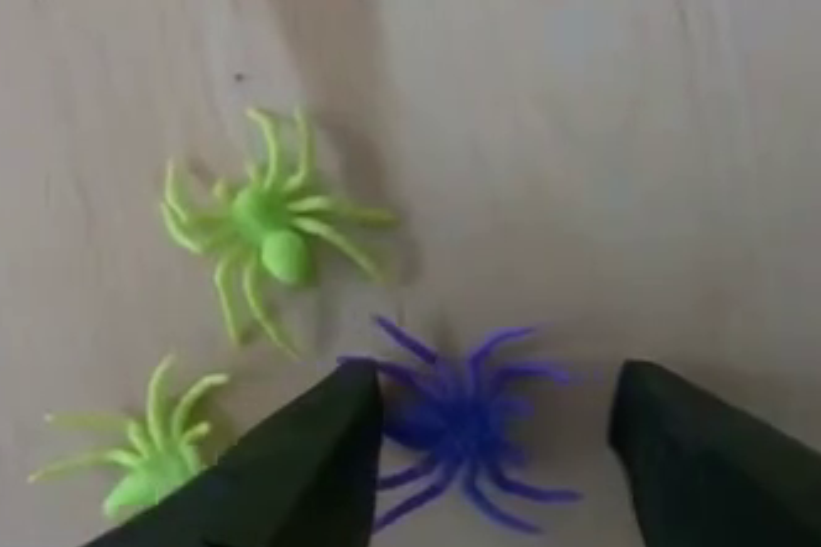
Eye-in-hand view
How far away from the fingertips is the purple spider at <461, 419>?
It measures 1.1 centimetres.
